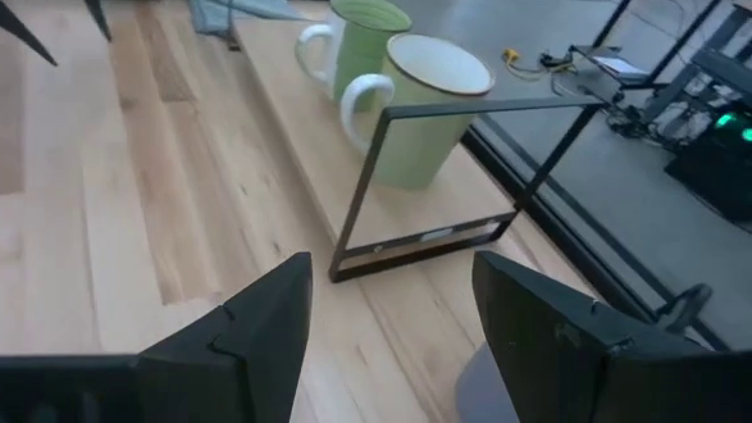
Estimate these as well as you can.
Q1. Along the approach axis only, how far from the fingertips to the handle seen at (370, 82), in cm?
A1. Around 24.4 centimetres

Q2. Is the separation between the mug seen at (373, 26) and the tool tip below 30 centimetres? Return a boolean.
A2. False

Q3. For the handle seen at (370, 82), give the up-or-down offset from the gripper's boresight in the wrist image. [cm]
A3. Up by 2.3 centimetres

